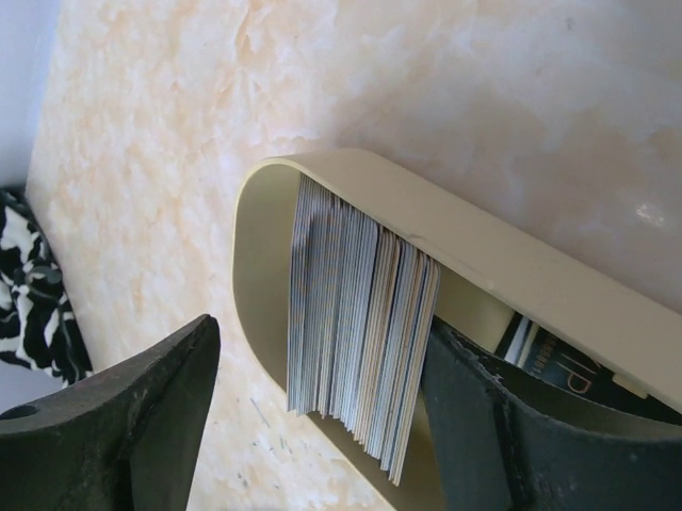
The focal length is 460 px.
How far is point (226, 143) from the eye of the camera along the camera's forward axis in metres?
0.26

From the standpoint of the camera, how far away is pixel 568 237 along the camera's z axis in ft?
0.45

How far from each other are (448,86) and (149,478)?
0.14m

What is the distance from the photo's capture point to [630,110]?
0.383 feet

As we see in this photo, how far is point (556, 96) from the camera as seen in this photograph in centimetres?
12.8

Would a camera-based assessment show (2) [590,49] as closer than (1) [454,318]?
Yes

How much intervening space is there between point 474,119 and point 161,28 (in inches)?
8.55

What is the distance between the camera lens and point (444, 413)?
0.12m

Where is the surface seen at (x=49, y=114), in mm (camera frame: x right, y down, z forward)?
(-325, -158, 503)

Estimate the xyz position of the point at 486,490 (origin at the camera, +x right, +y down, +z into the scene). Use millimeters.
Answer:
(28, 45, 87)

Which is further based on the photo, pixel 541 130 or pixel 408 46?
pixel 408 46

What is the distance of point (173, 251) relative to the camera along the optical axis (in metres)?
0.35

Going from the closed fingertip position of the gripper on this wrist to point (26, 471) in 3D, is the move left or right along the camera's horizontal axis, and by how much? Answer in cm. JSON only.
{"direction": "left", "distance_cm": 2.9}

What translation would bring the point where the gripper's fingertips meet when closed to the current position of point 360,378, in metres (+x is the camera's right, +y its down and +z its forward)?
(0.014, 0.020, 0.007)

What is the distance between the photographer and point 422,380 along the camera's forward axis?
5.59 inches

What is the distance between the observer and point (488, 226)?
13.6 cm

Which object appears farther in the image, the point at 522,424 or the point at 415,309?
the point at 415,309

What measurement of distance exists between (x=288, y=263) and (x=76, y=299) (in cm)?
60.3

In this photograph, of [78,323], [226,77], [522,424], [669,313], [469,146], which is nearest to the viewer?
[522,424]

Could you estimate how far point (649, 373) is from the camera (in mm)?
96

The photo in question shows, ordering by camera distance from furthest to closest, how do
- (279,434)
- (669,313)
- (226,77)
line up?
(279,434), (226,77), (669,313)

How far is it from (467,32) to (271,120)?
10.8 centimetres

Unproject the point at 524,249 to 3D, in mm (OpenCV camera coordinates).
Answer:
(51, -2, 128)

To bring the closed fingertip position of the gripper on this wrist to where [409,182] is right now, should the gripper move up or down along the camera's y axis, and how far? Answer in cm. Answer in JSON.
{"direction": "up", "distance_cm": 4.5}

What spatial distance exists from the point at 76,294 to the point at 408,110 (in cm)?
65.0

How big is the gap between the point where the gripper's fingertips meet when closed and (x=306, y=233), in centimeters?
3.0

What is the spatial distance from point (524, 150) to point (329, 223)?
0.205 feet
